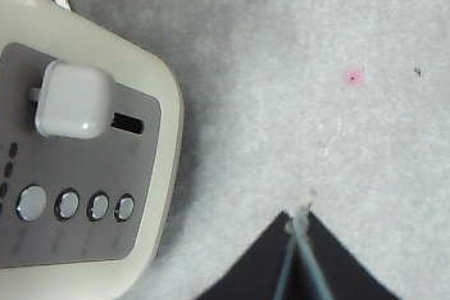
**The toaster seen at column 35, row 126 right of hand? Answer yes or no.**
No.

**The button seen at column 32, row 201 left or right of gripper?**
Left.

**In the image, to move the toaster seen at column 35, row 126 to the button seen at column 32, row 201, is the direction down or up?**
Down.

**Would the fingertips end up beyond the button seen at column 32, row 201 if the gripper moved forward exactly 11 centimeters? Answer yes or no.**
Yes.

